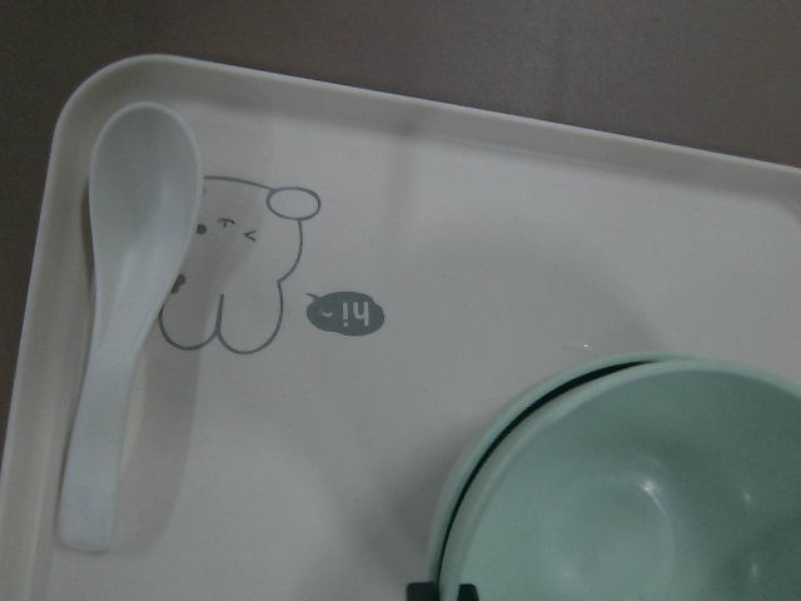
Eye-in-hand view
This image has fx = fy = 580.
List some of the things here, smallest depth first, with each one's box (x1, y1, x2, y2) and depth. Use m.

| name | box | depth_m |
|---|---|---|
| white spoon | [58, 103, 203, 552] | 0.194 |
| white tray | [0, 56, 801, 601] | 0.222 |

